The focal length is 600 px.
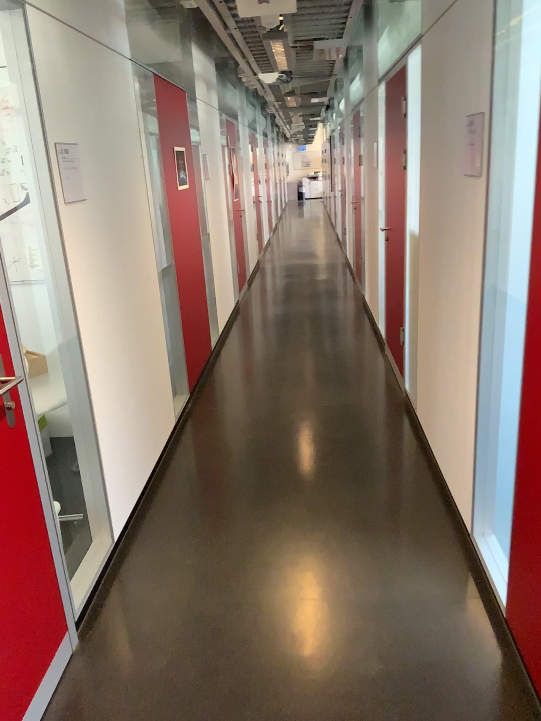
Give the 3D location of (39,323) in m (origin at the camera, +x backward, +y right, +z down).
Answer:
(-2.35, -0.90, -0.11)

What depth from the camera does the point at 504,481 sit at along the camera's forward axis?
217cm

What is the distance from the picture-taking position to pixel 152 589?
2.37 meters

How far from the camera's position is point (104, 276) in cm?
254

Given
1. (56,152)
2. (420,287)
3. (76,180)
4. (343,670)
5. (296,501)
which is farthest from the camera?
(420,287)

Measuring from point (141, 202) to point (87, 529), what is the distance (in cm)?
171

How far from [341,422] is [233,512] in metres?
1.16

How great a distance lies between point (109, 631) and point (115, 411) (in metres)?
0.88

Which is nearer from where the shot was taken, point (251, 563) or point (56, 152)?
point (56, 152)

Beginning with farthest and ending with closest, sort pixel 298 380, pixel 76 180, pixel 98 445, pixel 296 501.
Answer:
pixel 298 380 > pixel 296 501 > pixel 98 445 > pixel 76 180

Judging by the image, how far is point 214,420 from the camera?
3959 mm

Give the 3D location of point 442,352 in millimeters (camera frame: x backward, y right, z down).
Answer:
(-2814, 813, -2)

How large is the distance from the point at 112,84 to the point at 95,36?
0.23 meters

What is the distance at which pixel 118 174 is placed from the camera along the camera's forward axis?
2809mm

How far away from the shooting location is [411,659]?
77.5 inches

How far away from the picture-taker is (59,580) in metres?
2.00

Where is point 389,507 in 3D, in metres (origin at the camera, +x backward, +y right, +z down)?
(-2.83, 0.57, 0.73)

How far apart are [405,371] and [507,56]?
2403 mm

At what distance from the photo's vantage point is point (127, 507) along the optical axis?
9.07ft

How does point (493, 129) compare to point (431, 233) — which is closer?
point (493, 129)

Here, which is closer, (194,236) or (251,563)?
(251,563)

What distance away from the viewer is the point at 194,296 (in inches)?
183

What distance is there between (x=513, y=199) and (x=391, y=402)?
86.8 inches
